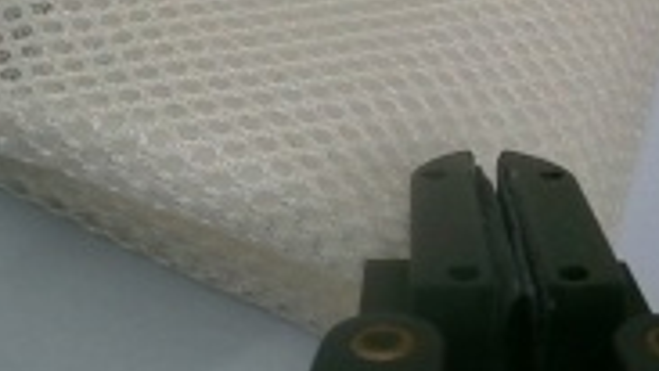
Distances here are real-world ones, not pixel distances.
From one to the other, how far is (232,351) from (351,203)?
0.118 feet

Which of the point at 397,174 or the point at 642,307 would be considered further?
the point at 397,174

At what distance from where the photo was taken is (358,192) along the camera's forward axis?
111 millimetres

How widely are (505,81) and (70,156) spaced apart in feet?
0.23

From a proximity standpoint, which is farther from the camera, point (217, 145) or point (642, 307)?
point (217, 145)

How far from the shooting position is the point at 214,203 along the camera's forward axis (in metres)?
0.11

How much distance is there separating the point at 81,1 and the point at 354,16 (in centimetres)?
4.5

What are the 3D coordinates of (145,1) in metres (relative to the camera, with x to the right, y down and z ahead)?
(-0.030, -0.030, 0.131)

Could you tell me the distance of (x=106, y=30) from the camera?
0.12 m

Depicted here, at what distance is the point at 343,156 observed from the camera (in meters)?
0.11

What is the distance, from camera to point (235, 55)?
0.411ft

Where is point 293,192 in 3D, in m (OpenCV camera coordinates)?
(-0.005, 0.001, 0.109)

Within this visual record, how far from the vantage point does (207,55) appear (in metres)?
0.12

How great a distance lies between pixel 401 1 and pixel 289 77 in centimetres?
3.3

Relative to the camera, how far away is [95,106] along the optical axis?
110 mm

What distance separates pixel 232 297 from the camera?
0.425 ft

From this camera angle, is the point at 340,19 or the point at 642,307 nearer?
the point at 642,307

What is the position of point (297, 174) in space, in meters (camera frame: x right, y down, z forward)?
(-0.004, -0.002, 0.110)

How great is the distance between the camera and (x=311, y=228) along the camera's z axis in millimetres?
108

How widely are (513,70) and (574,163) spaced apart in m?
0.02
